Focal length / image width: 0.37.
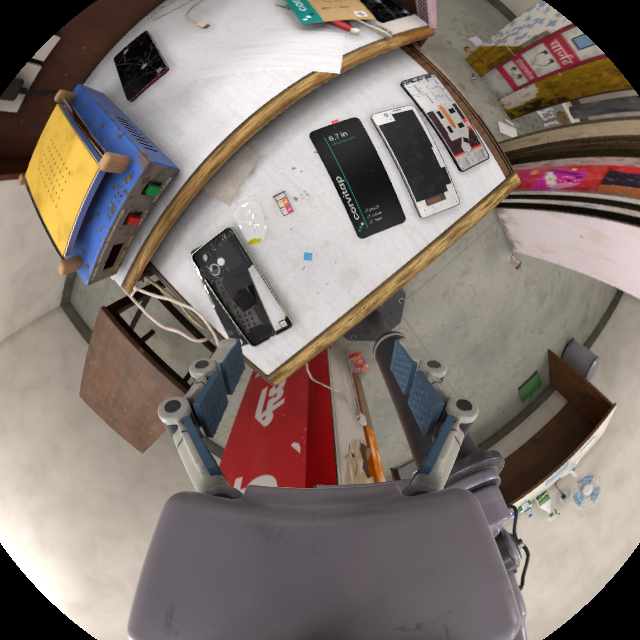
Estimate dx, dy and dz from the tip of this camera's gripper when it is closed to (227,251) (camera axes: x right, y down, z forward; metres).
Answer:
(-0.124, -0.117, 0.155)

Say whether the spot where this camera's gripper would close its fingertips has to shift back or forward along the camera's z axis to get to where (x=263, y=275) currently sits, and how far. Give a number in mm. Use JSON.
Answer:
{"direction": "forward", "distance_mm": 168}

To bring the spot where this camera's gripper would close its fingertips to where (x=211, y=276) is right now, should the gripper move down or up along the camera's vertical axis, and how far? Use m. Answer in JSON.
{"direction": "up", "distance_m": 0.086}

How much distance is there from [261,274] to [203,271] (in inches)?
3.51

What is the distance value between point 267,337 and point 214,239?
0.531 feet

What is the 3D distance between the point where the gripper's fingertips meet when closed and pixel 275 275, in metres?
0.20

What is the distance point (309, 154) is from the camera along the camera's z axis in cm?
24.7

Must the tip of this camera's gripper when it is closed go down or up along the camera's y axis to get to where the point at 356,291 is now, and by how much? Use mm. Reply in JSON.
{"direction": "up", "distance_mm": 63}

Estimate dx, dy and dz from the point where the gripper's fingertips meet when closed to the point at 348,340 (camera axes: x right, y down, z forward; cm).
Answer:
(14.4, 7.9, 102.8)

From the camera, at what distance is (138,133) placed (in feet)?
0.52

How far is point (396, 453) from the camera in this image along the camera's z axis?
1.58 meters

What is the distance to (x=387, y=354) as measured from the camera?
597 mm

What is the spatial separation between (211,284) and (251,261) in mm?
70

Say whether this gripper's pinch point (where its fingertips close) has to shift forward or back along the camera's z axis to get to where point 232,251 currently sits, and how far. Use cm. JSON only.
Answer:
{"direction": "forward", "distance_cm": 15.5}

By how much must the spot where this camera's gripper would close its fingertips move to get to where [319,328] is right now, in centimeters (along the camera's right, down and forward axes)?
(0.0, -1.1, 20.4)

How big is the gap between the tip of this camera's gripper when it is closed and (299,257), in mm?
197

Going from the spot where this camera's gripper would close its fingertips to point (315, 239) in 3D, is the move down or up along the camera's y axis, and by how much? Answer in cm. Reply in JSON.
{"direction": "up", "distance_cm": 12.8}

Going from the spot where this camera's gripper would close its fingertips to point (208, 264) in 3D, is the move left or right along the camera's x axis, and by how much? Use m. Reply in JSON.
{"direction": "left", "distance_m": 0.155}

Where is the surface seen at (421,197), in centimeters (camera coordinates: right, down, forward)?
(13.5, -16.3, 26.4)

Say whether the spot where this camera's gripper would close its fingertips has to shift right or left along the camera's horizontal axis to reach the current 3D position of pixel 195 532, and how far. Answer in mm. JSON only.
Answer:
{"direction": "left", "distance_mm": 24}
